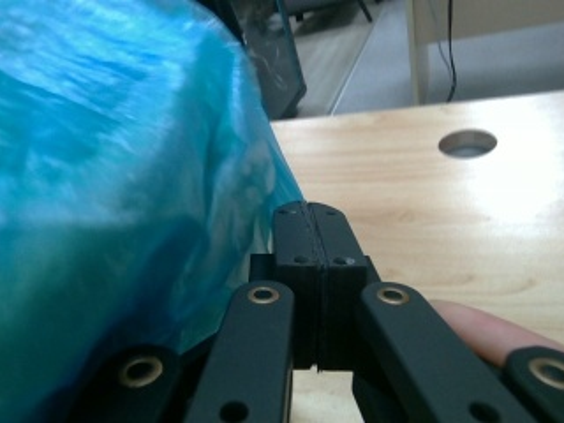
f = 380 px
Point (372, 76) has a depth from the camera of 219 centimeters.
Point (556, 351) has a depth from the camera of 6 centimeters.
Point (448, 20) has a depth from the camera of 135 centimeters.
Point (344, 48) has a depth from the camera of 270 centimeters.
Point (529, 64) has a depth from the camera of 184 centimeters.
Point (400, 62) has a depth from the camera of 225 centimeters.
